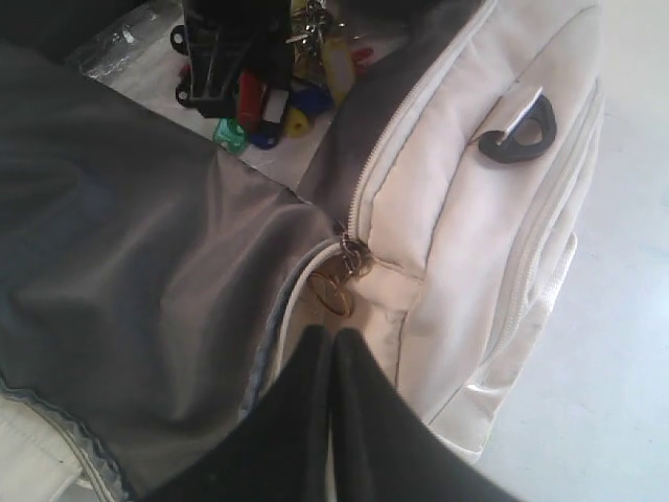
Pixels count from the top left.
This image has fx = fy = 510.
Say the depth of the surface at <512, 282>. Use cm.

It's 22.3cm away.

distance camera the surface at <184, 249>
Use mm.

The camera is 328mm from the surface at <184, 249>.

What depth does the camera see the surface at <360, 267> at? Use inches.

9.2in or so.

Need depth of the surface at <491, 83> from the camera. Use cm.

26.0cm, roughly.

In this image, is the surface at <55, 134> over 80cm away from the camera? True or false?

False.

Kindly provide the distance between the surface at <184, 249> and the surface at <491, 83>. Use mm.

Around 206mm, point to point.

